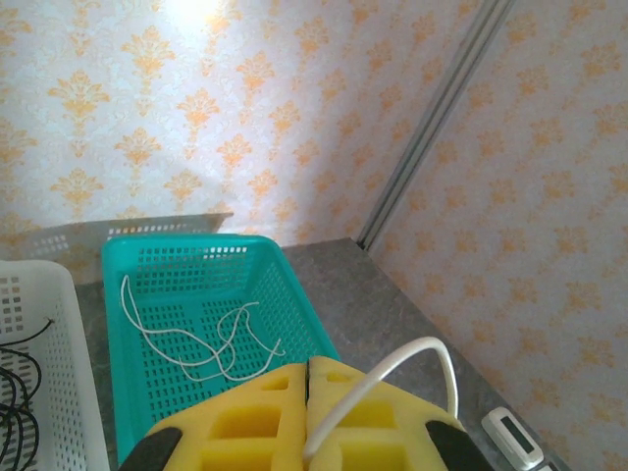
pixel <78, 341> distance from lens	16 inches
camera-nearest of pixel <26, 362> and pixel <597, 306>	Pixel <26, 362>
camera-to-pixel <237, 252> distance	25 inches
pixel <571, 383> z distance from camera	26 inches
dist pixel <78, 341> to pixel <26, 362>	5 inches
